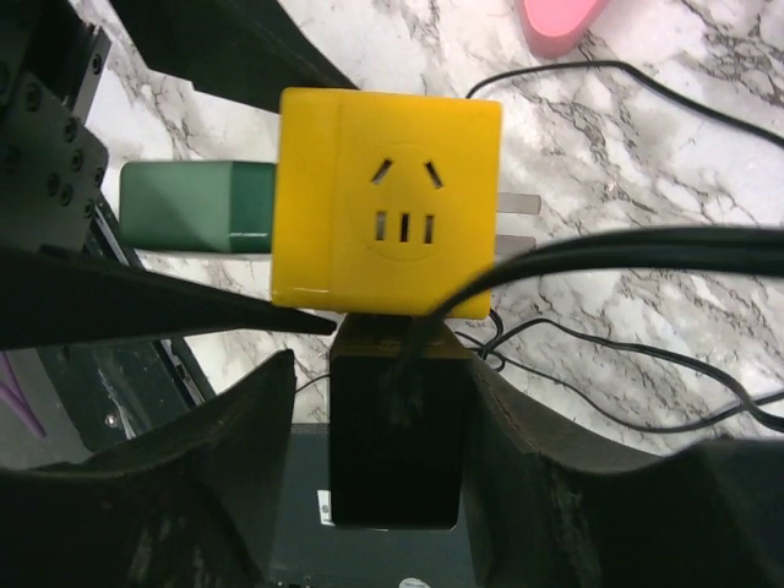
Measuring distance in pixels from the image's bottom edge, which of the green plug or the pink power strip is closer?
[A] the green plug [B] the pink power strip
[A]

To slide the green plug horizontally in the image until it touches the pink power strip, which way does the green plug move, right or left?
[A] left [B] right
[B]

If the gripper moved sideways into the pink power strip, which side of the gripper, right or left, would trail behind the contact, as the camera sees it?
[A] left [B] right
[A]

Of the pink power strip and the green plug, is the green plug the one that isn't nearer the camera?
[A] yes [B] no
[B]

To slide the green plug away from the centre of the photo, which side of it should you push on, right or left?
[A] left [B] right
[B]

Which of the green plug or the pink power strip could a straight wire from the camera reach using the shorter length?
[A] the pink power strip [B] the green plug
[B]

